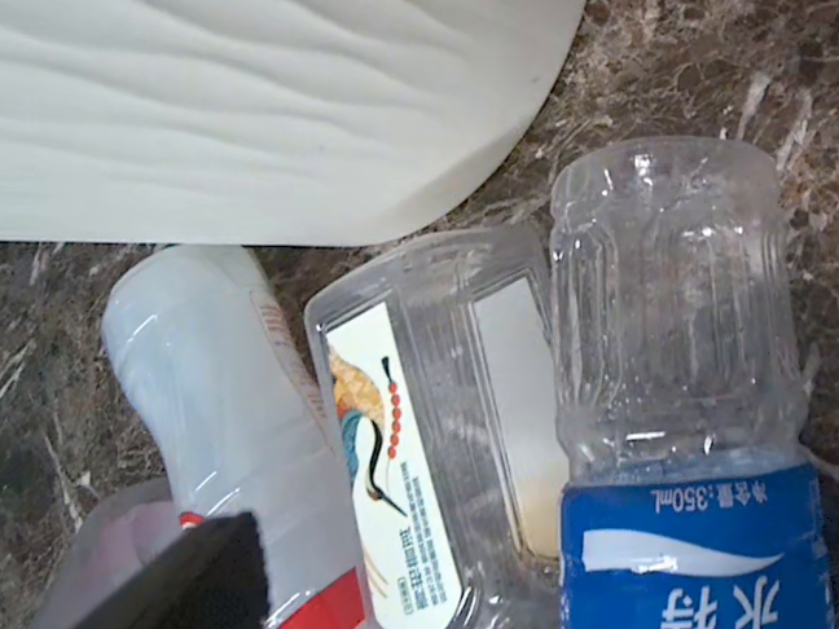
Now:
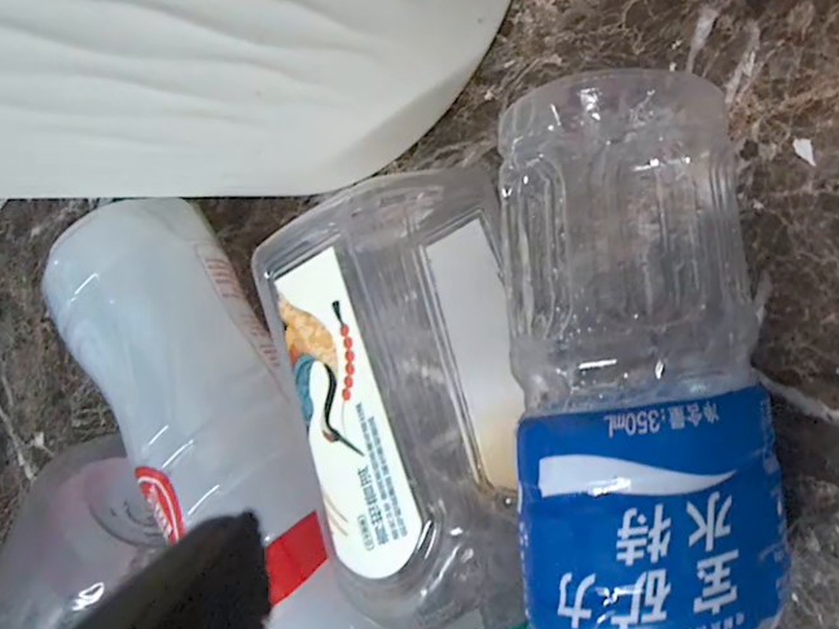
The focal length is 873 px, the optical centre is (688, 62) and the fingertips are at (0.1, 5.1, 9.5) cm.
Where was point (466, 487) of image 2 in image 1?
[505, 552]
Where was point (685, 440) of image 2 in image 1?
[733, 520]
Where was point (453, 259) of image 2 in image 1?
[501, 318]
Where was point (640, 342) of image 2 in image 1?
[689, 415]
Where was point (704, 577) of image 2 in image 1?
out of view
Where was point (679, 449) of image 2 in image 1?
[727, 529]
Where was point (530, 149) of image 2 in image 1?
[583, 213]
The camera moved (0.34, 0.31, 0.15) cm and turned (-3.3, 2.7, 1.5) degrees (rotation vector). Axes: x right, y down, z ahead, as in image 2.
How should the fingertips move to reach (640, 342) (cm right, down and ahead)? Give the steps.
Same point in image 1: (689, 415)
Lens distortion: small, but non-square pixels can throw off triangulation
Estimated depth ≈ 19.5 cm
Right of the camera ≈ -1.1 cm
Down from the camera ≈ 5.8 cm
Offset = (right, down, depth) - fingertips = (-1.1, 5.8, 19.5) - (0.1, 5.1, 9.5) = (-1.2, 0.7, 10.0) cm
Between the fingers? no
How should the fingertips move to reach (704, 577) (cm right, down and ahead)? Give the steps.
Same point in image 1: out of view, so can't triangulate
Estimated depth ≈ 18.4 cm
Right of the camera ≈ 0.4 cm
Down from the camera ≈ 10.1 cm
Offset = (right, down, depth) - fingertips = (0.4, 10.1, 18.4) - (0.1, 5.1, 9.5) = (0.3, 5.0, 8.9) cm
Between the fingers? no
